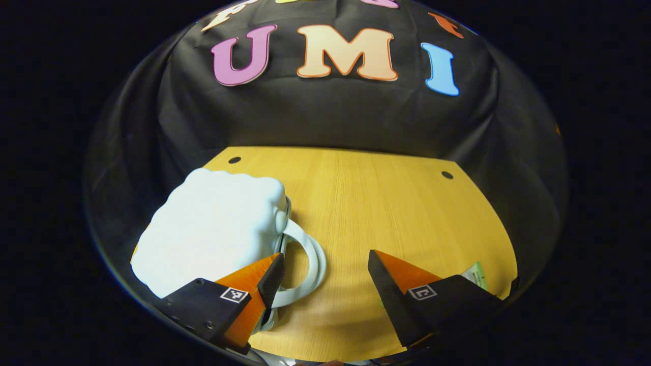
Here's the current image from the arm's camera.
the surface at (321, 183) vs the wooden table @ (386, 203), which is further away surface at (321, 183)
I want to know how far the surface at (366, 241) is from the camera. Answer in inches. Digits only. 12.6
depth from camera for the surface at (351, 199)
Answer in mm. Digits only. 420
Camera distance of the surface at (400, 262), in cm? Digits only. 11.1
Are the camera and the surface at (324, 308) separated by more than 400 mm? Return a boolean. false
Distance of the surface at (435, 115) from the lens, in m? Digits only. 0.463
